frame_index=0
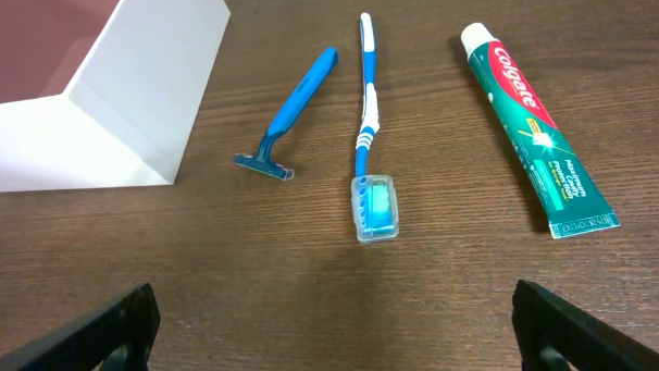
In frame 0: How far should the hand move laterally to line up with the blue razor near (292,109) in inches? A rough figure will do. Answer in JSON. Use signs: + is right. {"right_in": -1}
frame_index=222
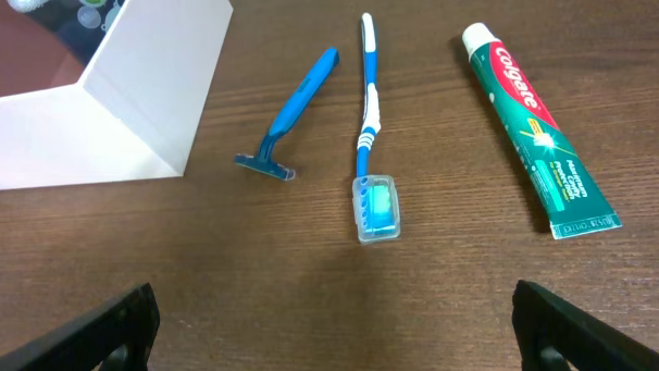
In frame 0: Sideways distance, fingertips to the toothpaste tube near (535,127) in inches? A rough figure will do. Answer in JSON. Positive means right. {"right_in": 4}
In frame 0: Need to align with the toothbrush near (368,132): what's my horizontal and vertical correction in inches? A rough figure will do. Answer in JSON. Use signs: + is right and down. {"right_in": 1, "down_in": 0}
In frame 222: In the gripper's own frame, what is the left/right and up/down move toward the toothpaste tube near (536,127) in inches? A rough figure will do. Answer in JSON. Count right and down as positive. {"right_in": 4, "down_in": -1}
